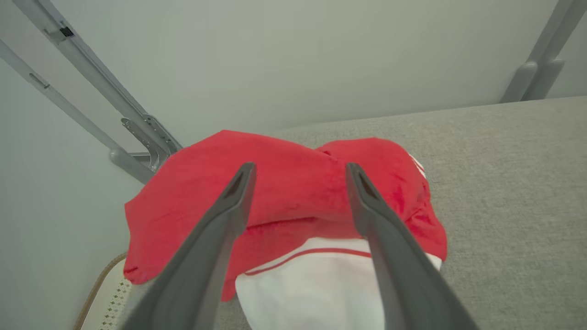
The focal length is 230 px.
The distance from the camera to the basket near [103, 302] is forty-four centimetres.
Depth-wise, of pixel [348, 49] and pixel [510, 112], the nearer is pixel [510, 112].
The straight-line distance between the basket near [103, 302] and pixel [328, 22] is seventy-three centimetres.
